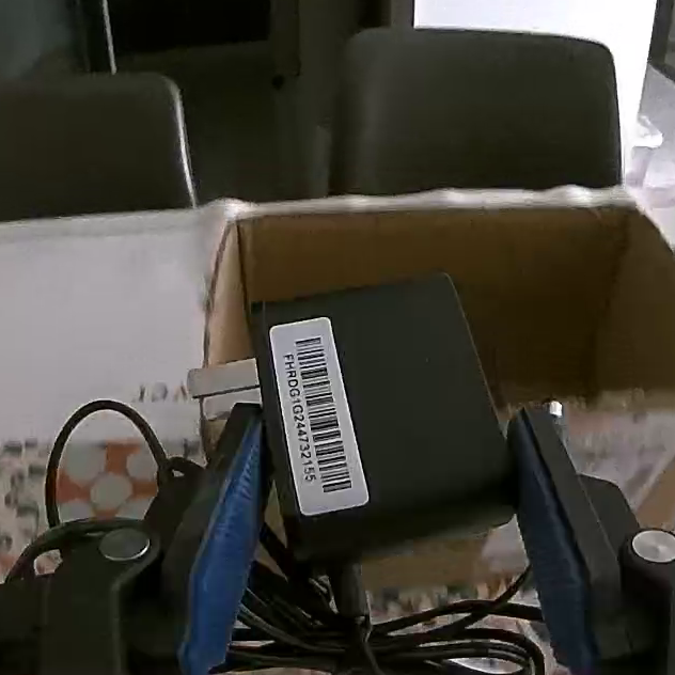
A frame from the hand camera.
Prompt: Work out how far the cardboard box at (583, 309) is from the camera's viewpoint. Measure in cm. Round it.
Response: 40 centimetres

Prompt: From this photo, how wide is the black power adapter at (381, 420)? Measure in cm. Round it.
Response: 4 centimetres

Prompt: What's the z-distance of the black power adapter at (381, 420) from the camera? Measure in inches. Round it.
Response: 4 inches

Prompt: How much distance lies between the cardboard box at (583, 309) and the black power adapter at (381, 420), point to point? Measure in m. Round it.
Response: 0.32 metres

